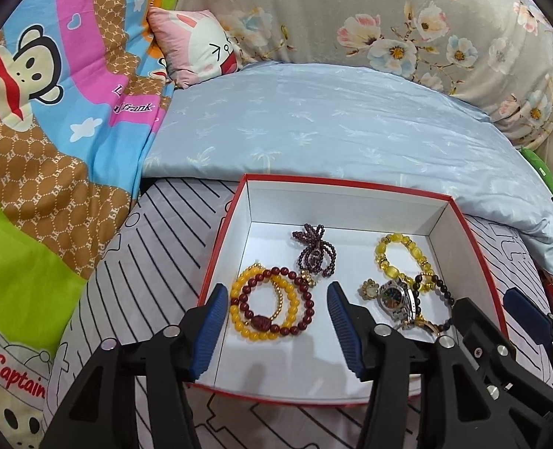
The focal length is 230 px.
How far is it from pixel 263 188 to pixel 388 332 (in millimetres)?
176

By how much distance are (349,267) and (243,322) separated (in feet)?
0.37

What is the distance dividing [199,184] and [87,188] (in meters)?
0.18

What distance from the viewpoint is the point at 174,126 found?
0.37 metres

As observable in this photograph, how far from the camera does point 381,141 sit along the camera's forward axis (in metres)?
0.33

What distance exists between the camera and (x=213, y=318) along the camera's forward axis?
92 millimetres

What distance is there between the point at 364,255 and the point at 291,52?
92.8 cm

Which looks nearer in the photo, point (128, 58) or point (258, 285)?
point (258, 285)

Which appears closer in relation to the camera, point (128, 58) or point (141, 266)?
point (141, 266)

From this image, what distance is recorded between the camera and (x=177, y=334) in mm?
71

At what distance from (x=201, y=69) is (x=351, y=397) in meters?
0.86

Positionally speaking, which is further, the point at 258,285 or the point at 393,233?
the point at 393,233

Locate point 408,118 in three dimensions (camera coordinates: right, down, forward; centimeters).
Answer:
(31.7, -25.5, 43.7)

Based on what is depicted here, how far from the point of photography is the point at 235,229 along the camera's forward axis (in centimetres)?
19.2

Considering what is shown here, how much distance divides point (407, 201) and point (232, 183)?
0.22m

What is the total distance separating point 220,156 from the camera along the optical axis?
28.5cm

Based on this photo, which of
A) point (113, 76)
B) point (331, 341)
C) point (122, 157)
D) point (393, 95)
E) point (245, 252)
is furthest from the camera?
point (393, 95)

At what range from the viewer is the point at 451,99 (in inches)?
26.92

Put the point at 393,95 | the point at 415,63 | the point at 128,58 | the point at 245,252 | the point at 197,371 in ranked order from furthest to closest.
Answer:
the point at 415,63, the point at 393,95, the point at 128,58, the point at 245,252, the point at 197,371

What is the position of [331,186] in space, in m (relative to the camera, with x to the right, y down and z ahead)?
(0.052, -0.036, 0.210)

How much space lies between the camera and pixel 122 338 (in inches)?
6.01

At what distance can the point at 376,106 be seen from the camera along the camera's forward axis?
0.48m

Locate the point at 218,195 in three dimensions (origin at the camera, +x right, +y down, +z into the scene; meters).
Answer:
(-0.074, -0.038, 0.285)
